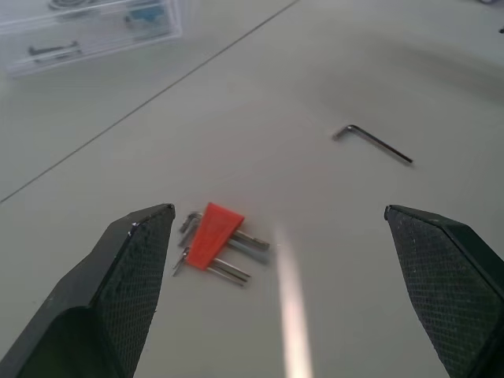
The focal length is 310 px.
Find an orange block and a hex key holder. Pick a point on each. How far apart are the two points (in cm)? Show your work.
Orange block: at (221, 222), depth ≈ 23.1 cm
Hex key holder: at (354, 129), depth ≈ 29.3 cm
Difference across the image ≈ 14.5 cm
Depth difference = 29.3 - 23.1 = 6.2 cm
Straight-line distance = √(difference across the image² + depth difference²) = √(14.5² + 6.2²) = 15.8 cm
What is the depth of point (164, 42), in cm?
37.4
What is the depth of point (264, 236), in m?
0.231
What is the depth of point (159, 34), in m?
0.367
